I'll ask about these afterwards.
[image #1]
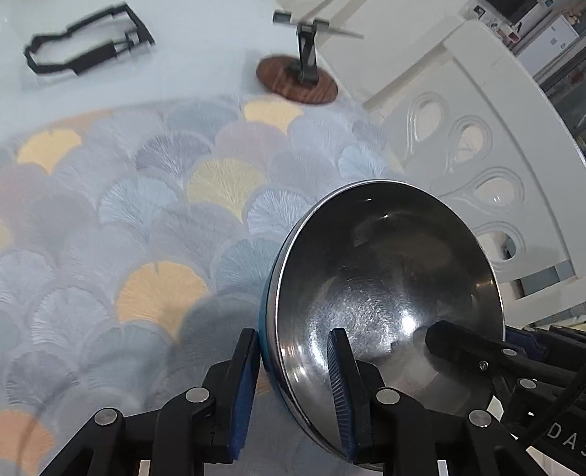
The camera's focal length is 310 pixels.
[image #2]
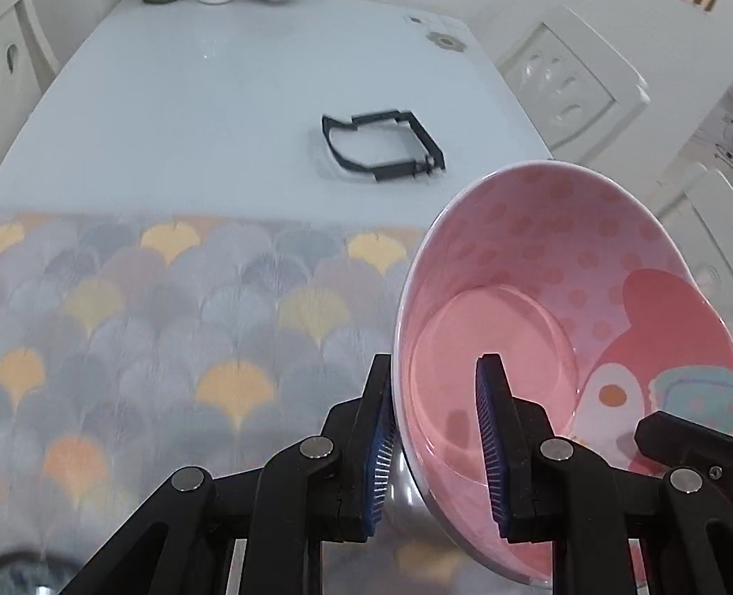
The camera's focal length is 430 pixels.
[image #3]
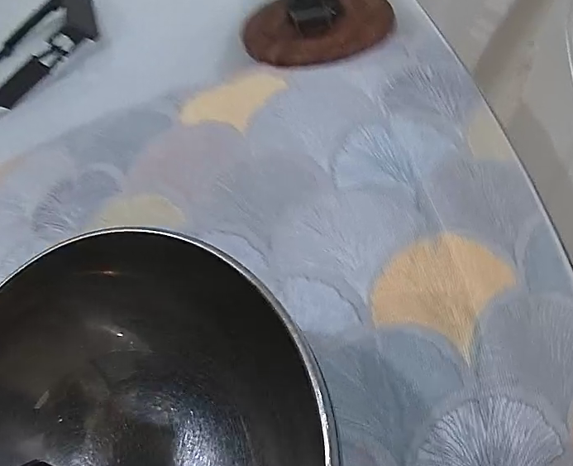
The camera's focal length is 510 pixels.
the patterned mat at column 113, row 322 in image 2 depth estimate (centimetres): 30
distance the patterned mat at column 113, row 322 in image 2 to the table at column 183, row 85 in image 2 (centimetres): 36
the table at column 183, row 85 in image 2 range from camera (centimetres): 49
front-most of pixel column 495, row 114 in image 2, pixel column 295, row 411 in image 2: pixel column 295, row 411 in image 2
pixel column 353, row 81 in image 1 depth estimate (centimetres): 40
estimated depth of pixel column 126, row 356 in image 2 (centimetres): 29
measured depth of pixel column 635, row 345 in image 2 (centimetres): 16
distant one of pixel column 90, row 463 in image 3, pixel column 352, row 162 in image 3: pixel column 352, row 162 in image 3
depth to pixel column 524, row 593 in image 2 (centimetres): 25
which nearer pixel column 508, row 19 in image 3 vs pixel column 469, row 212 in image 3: pixel column 469, row 212 in image 3
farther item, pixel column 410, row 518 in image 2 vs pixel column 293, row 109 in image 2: pixel column 293, row 109 in image 2
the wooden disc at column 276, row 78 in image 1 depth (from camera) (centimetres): 29
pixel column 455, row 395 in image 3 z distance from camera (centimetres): 17
